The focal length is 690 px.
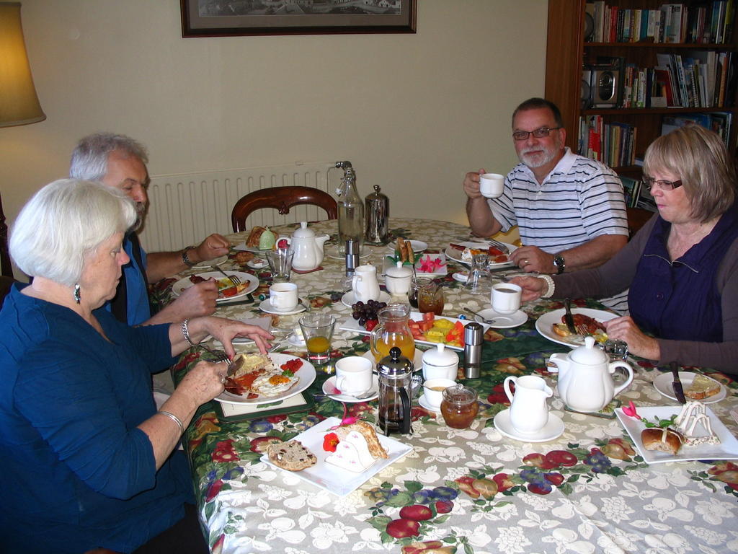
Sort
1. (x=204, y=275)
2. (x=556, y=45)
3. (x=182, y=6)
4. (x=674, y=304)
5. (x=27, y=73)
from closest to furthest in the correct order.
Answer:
1. (x=674, y=304)
2. (x=204, y=275)
3. (x=27, y=73)
4. (x=182, y=6)
5. (x=556, y=45)

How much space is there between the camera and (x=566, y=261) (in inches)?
101

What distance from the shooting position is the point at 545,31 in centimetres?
434

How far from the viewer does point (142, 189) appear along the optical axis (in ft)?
7.27

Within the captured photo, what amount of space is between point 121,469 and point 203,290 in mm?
823

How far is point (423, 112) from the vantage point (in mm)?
4207

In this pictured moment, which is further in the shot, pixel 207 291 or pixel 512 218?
pixel 512 218

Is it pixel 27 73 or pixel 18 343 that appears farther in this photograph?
pixel 27 73

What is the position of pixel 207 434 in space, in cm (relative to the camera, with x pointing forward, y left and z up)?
(143, 33, -33)

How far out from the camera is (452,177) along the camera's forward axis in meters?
4.41

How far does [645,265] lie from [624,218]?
62 cm

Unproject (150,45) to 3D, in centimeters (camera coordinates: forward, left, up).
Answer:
(352, 111, 118)

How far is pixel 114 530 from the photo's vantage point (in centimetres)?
146

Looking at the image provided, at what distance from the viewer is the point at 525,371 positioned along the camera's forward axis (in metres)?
1.67

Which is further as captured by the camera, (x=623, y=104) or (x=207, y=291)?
(x=623, y=104)

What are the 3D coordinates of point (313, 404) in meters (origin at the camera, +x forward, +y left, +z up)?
(1.53, 0.12, -0.28)

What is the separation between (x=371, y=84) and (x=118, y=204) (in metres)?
2.80

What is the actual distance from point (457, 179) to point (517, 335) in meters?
2.68

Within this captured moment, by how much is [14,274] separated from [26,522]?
229cm

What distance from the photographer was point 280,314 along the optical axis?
2.05 m

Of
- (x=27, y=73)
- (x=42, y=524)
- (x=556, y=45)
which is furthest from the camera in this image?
(x=556, y=45)

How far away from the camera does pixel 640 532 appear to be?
3.68 ft

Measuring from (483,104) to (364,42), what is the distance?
0.88 metres
